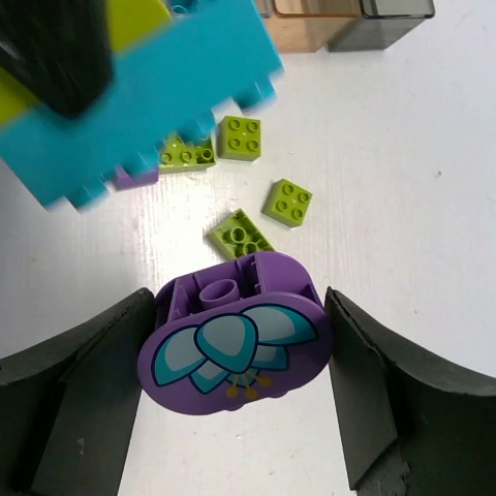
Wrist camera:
> To make 'the lime-green lego at (x=287, y=204) is ___ the camera than the teal-blue lego at (x=64, y=159)' false, which would you put in the blank, farther from or closer to?
Closer to
> Does the teal-blue lego at (x=64, y=159) come before or after the image centre in a left-to-right scan?
Before
> Suppose this photo were printed on window glass so it reads correctly from indoors. Seen from indoors, is the teal-blue lego at (x=64, y=159) to the right or left of the lime-green lego at (x=287, y=204)?
Left
